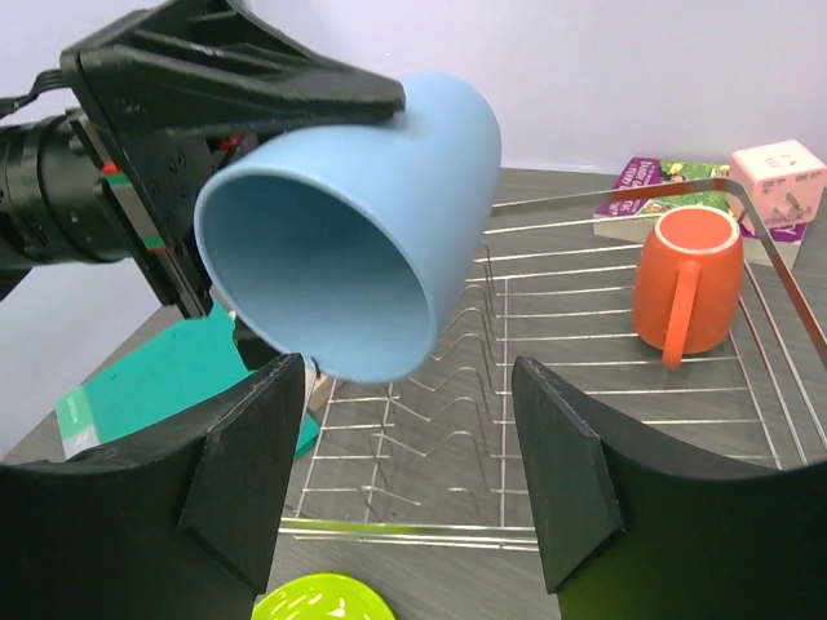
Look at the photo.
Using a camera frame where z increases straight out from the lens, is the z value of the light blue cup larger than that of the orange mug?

no

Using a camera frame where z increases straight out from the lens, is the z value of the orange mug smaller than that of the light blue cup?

no

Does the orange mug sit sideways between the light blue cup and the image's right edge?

yes

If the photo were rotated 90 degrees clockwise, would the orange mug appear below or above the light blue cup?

below

